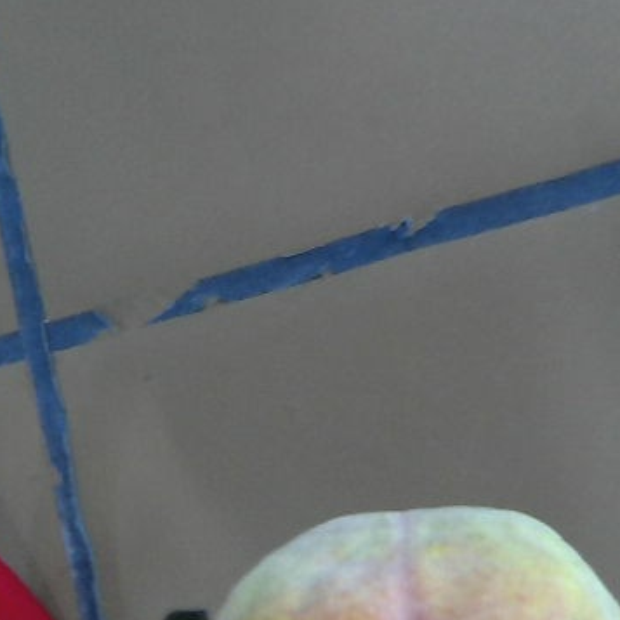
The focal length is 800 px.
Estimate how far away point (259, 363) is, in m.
0.255
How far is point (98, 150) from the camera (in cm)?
27.1
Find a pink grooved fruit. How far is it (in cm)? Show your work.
Location: (452, 568)
Opposite edges: (252, 570), (591, 570)
Span in the image = 591 - 252 = 339 px
Actual span ≈ 6.6 cm
Depth = focal length · actual span / span in the image = 800 · 6.6 / 339 = 15.6 cm
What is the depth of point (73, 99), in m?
0.274
